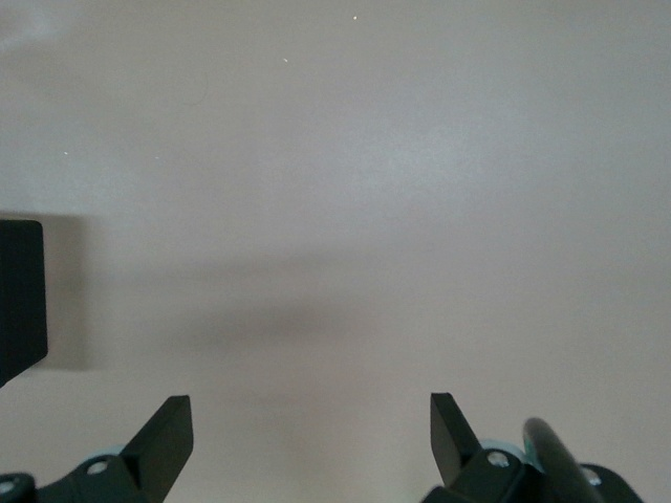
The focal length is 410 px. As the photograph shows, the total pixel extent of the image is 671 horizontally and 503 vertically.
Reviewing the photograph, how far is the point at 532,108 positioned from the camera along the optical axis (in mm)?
583

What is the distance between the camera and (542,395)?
64.0 centimetres

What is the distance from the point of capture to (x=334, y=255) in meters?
0.621

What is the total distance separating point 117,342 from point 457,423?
0.668 meters

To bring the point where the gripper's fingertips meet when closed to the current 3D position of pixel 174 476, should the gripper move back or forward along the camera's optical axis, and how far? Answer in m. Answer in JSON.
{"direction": "back", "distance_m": 0.030}

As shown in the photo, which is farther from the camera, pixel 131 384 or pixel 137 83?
pixel 131 384

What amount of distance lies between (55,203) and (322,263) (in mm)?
427

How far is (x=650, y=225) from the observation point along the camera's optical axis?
599mm

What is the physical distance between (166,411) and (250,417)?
0.566 metres

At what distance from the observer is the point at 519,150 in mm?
591

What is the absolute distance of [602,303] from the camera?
2.023 ft

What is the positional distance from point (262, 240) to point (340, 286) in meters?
0.138

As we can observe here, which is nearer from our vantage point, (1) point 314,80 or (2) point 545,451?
(2) point 545,451

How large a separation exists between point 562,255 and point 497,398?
0.247 metres

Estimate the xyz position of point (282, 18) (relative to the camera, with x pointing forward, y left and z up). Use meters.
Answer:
(0.578, 0.080, 0.337)

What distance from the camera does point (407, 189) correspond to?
23.80 inches

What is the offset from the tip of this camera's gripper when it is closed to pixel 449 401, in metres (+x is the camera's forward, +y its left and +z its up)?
(-0.024, -0.049, 0.008)

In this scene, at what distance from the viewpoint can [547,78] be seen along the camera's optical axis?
57.6 centimetres

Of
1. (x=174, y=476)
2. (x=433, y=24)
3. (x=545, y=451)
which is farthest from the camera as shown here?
(x=433, y=24)

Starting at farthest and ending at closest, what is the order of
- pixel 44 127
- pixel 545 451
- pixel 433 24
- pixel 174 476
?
1. pixel 44 127
2. pixel 433 24
3. pixel 545 451
4. pixel 174 476

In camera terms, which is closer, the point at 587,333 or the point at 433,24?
the point at 433,24

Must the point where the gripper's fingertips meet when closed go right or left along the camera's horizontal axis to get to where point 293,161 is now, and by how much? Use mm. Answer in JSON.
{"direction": "left", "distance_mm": 56}

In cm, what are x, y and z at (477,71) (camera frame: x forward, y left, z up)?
(57.8, -20.0, 26.1)

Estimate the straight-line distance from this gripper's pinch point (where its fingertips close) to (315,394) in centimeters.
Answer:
51.7

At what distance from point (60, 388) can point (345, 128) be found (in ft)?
2.060

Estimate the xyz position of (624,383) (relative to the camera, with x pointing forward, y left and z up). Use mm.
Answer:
(632, -450, -205)

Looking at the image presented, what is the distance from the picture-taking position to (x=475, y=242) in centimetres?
61.2
